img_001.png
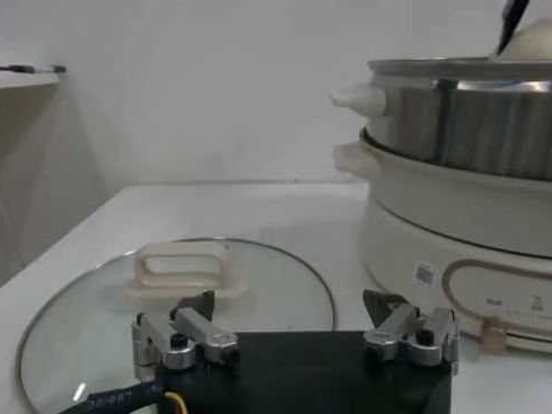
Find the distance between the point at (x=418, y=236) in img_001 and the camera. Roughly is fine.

Its depth is about 32 cm.

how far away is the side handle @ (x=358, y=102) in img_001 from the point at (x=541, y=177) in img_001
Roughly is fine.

It's about 15 cm.

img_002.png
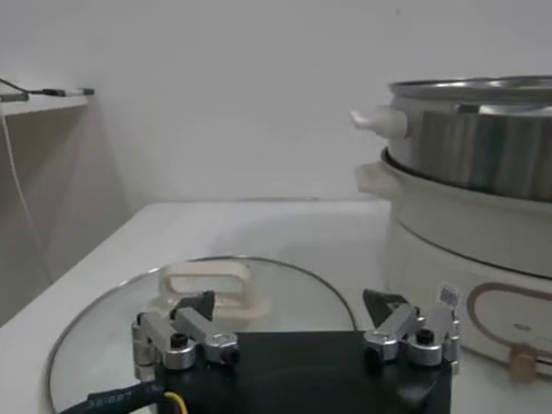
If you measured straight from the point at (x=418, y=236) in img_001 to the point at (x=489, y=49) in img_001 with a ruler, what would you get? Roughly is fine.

Close to 48 cm.

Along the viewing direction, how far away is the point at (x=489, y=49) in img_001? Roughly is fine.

Depth: 62 cm.

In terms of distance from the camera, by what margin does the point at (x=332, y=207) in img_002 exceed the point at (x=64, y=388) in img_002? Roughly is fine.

It's 38 cm deeper.

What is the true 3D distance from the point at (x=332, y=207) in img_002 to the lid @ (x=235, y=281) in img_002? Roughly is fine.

Straight line: 36 cm.

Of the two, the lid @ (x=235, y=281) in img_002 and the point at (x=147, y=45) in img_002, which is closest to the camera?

The lid @ (x=235, y=281) in img_002 is in front.

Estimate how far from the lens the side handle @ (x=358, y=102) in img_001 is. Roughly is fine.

The camera is 33 cm from the side handle @ (x=358, y=102) in img_001.

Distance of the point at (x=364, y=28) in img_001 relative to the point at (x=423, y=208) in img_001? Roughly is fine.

They're about 43 cm apart.

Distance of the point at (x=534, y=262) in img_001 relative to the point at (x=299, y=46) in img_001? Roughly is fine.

It's about 50 cm.

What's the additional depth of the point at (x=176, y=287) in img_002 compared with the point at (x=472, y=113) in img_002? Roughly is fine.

It's 10 cm farther away.

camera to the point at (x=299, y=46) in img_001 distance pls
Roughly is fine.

I'd say 63 cm.

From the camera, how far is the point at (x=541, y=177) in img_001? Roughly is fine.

Roughly 24 cm.

